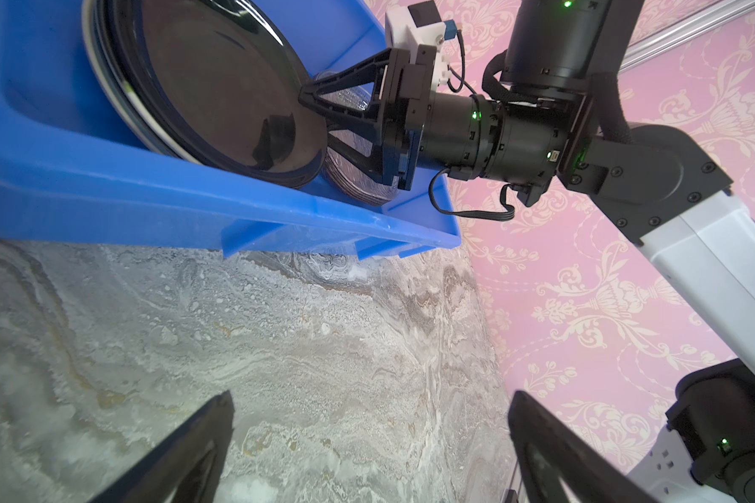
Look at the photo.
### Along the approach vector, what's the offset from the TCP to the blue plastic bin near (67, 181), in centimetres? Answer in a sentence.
For the fingertips to be even with the blue plastic bin near (67, 181), the arm must advance 0.7 centimetres.

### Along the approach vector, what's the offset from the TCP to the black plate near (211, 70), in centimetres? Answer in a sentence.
For the fingertips to be even with the black plate near (211, 70), the arm must advance 14.9 centimetres.

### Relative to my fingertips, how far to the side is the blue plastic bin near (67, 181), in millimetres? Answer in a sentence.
The lateral move that lines the hand up with the blue plastic bin near (67, 181) is 75 millimetres to the left.

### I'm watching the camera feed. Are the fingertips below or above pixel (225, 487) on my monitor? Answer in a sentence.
In the image, the fingertips are above pixel (225, 487).

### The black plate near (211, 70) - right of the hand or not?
No.

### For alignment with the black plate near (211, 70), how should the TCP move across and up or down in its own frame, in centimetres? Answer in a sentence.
Aligning the claw with the black plate near (211, 70) in gripper coordinates takes 10.2 centimetres to the left and 9.9 centimetres up.

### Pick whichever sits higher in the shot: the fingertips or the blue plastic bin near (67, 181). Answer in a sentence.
The blue plastic bin near (67, 181) is higher in the shot.

